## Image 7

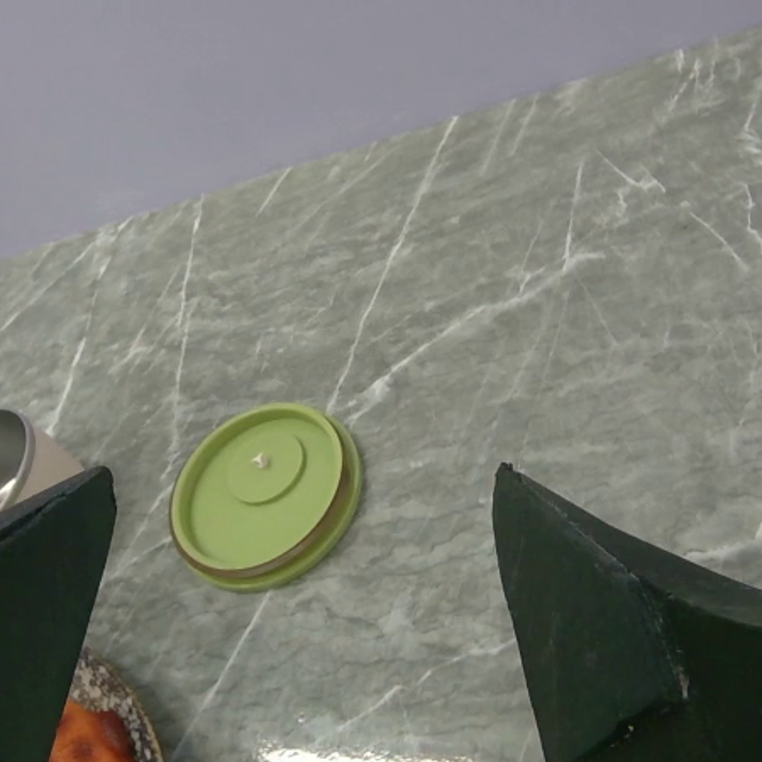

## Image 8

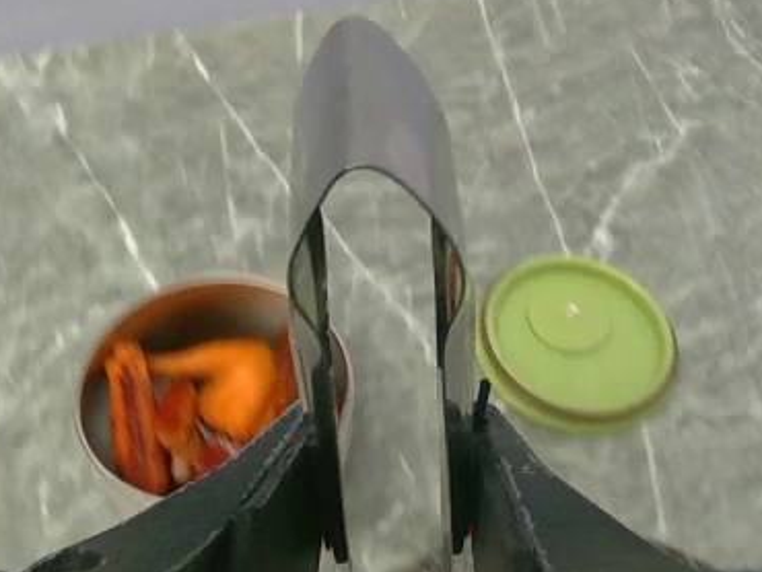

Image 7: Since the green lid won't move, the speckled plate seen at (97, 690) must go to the right in the image to meet it.
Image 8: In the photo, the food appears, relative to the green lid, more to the left.
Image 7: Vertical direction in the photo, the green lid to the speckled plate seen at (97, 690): down.
